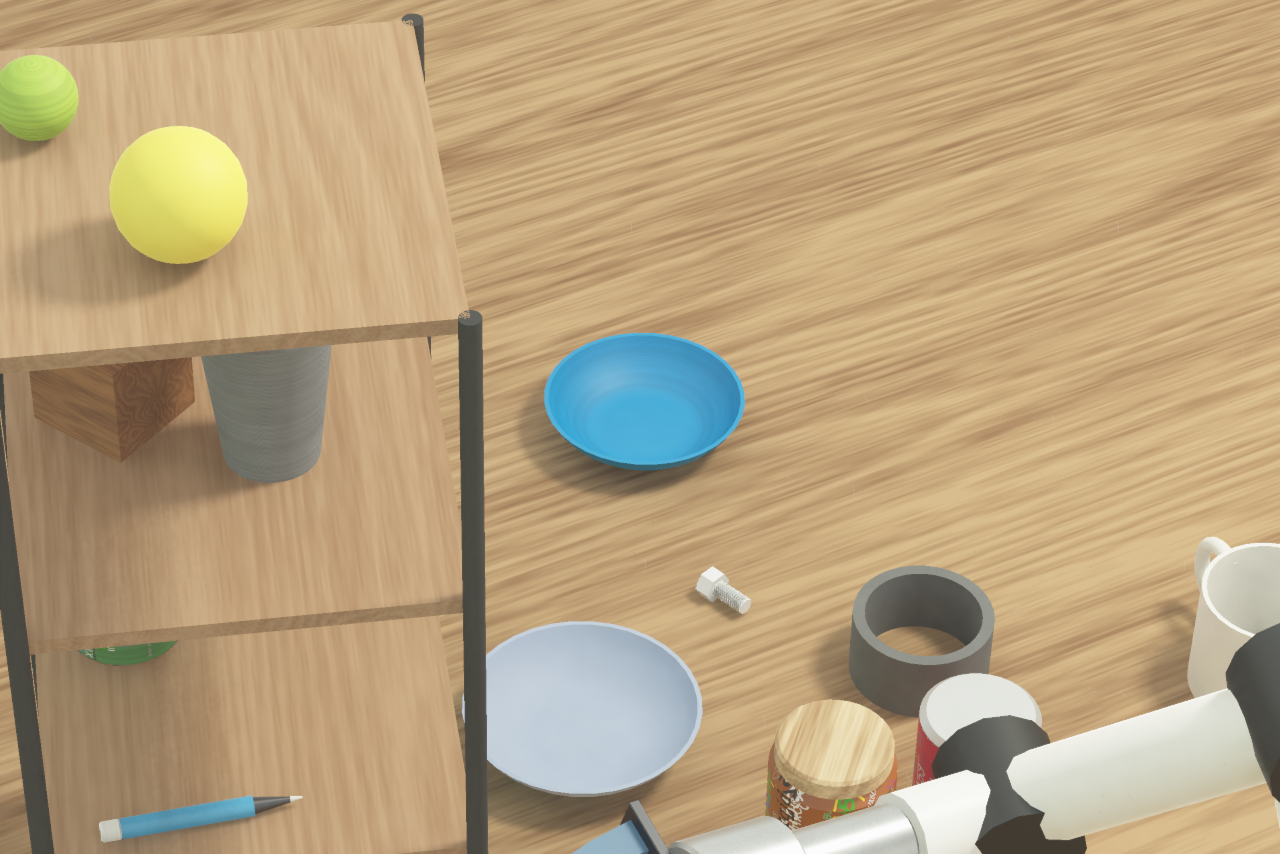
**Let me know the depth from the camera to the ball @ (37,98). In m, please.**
1.9 m

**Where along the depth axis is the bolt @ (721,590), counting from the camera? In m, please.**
2.5 m

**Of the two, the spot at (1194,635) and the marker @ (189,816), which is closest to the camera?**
the marker @ (189,816)

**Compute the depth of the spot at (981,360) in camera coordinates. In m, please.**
2.7 m

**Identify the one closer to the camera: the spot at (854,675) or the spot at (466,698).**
the spot at (466,698)

